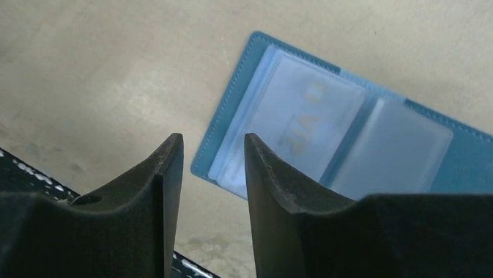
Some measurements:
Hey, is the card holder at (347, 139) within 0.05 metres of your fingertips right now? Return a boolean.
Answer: false
